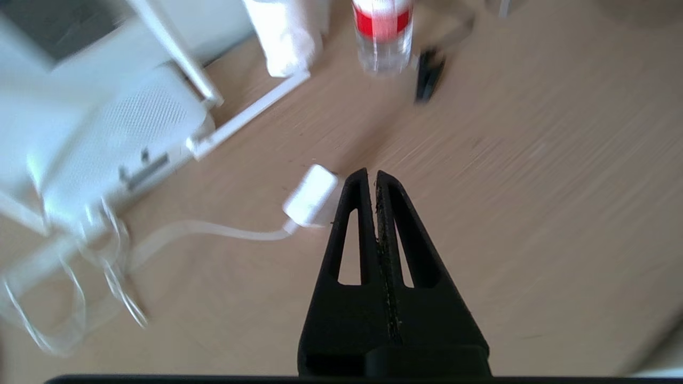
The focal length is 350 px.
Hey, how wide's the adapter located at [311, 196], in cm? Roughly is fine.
3 cm
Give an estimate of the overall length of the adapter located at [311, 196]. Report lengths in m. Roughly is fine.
0.06 m
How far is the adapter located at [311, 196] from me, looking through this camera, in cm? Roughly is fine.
33 cm
